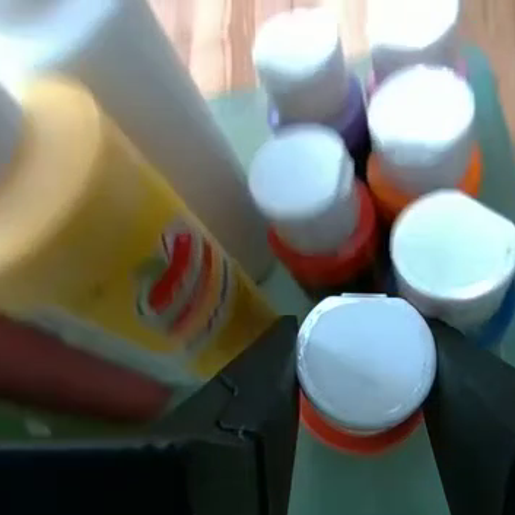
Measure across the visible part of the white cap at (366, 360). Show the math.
Real size ~ 2.7 cm
Opposite edges: (366, 295), (366, 434)
Apparent size = 434 - 295 = 139 px
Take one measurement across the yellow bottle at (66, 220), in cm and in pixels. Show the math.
Real size ~ 4.5 cm
Opposite edges: (28, 321), (106, 117)
Apparent size = sqrt((106 - 28)**2 + (321 - 117)**2) = 218 px
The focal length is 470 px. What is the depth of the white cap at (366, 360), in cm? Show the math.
Depth = focal length * real size / apparent size = 470 * 2.7 / 139 = 9.1 cm
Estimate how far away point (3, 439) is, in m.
0.122
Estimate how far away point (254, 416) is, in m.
0.065
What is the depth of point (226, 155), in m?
0.168
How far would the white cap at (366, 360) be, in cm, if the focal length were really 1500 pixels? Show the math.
Depth = focal length * real size / apparent size = 1500 * 2.7 / 139 = 29.1 cm
